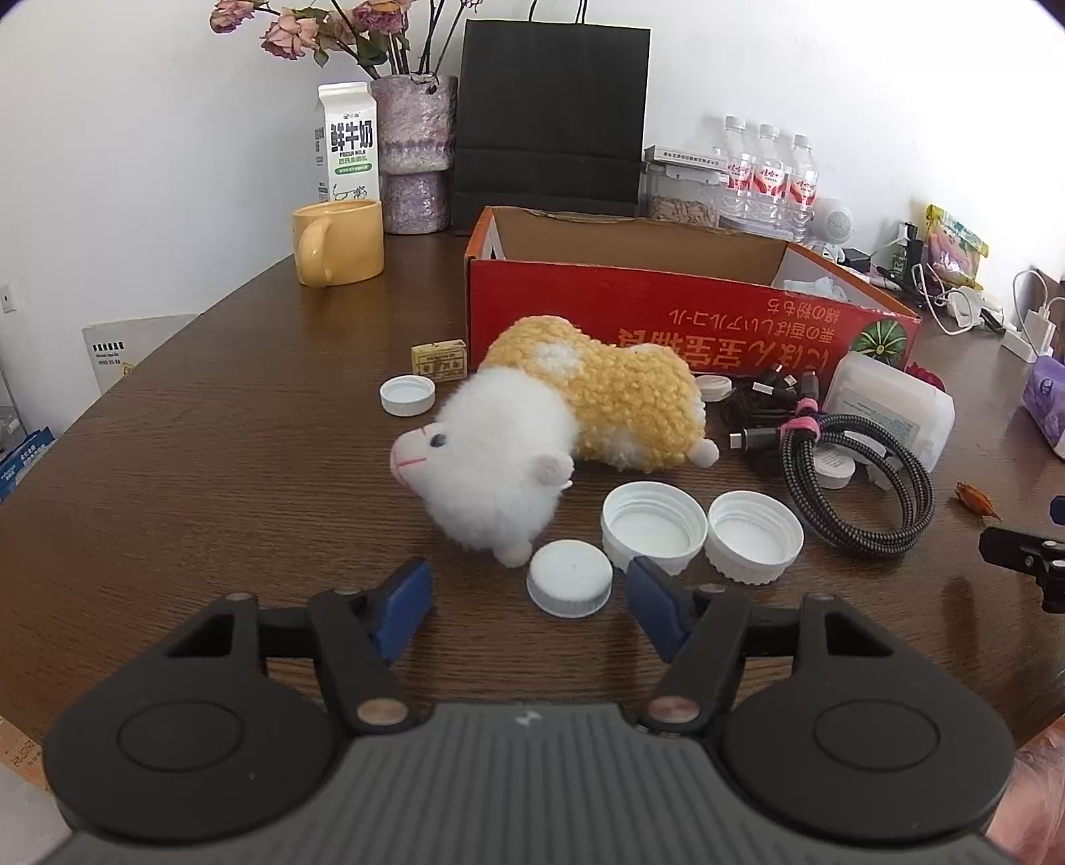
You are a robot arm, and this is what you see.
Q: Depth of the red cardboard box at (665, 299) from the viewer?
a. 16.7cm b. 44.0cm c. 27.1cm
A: c.
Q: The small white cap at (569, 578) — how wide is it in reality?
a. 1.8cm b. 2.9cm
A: b.
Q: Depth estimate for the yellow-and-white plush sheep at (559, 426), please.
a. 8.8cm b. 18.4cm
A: b.
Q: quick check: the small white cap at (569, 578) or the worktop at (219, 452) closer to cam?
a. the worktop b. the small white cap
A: b.
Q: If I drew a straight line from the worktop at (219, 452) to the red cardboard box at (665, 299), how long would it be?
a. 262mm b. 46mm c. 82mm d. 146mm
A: a.
